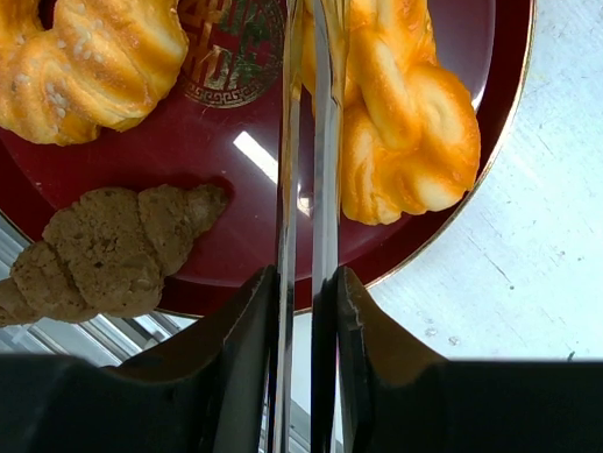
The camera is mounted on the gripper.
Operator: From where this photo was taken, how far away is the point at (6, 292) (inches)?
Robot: Roughly 8.5 inches
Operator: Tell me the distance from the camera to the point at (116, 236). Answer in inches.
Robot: Roughly 9.0 inches
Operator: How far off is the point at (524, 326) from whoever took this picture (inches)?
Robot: Roughly 10.8 inches
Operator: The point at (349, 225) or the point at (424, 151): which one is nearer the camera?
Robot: The point at (424, 151)
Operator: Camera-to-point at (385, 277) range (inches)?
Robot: Roughly 9.9 inches
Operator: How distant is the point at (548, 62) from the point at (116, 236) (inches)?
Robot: Roughly 9.4 inches
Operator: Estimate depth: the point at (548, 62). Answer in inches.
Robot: Roughly 9.0 inches
